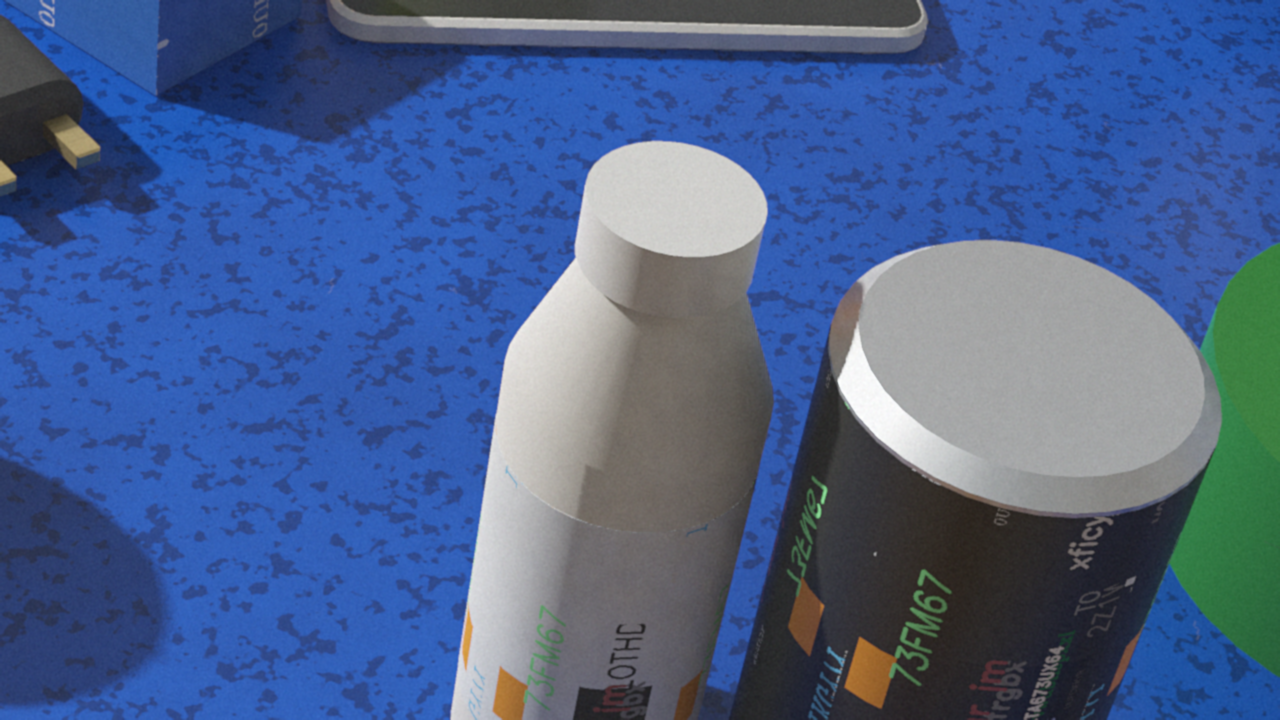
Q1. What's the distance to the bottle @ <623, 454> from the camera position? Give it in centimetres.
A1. 44.5 cm

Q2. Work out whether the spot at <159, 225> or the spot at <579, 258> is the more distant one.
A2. the spot at <159, 225>

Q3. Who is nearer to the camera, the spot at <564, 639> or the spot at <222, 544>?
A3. the spot at <564, 639>

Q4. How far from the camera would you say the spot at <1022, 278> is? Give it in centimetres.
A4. 45.4 cm

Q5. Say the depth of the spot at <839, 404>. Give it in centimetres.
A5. 43.3 cm

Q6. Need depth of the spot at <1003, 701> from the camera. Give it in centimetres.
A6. 44.7 cm

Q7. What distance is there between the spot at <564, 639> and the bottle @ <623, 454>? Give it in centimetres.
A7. 4.6 cm

